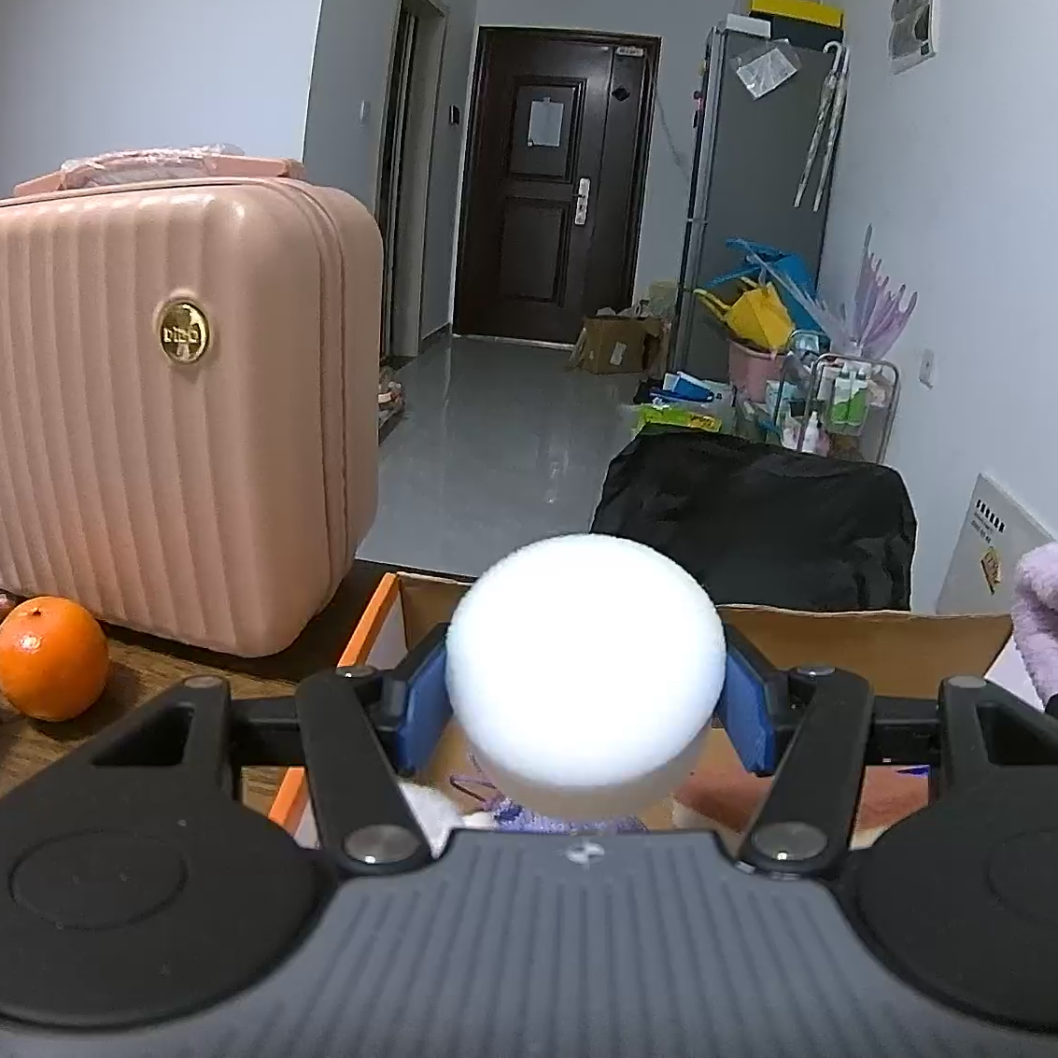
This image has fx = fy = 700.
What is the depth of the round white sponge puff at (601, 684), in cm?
12.6
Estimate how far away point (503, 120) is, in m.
4.12
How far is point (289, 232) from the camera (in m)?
0.26
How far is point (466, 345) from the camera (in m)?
4.41
